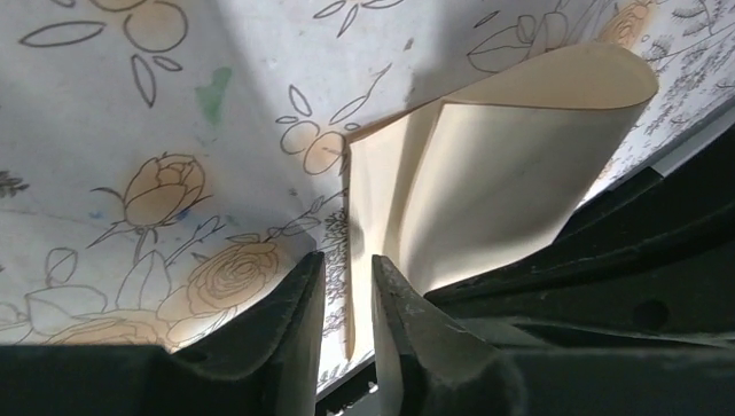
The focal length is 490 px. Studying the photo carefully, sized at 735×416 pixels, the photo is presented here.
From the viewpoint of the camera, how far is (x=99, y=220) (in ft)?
0.314

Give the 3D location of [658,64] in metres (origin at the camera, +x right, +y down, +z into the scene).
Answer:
(0.119, -0.059, 0.203)

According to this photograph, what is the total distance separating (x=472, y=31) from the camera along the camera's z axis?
0.123 meters

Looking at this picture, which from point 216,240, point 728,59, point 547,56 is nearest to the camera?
point 216,240

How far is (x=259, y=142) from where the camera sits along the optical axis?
107 mm

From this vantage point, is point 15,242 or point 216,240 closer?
point 15,242

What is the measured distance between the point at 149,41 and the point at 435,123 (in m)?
0.078

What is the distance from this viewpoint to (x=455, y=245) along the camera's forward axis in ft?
0.550

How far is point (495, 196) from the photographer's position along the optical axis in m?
0.150

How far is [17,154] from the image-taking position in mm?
78

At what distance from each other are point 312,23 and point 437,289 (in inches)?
4.21

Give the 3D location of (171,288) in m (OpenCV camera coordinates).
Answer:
(-0.049, 0.020, 0.121)

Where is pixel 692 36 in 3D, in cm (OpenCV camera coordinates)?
(13.2, -7.0, 20.2)

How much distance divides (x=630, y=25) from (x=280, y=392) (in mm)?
166

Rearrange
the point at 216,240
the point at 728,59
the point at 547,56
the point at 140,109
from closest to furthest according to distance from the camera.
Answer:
the point at 140,109, the point at 216,240, the point at 547,56, the point at 728,59

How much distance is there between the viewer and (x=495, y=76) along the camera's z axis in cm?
13.9

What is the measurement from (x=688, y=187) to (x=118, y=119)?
126 millimetres

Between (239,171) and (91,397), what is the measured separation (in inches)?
3.20

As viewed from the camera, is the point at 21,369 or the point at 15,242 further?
the point at 15,242

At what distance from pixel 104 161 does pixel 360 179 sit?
0.217 ft

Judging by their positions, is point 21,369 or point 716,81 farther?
point 716,81

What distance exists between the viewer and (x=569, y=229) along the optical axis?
0.285m

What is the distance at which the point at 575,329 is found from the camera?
132 mm
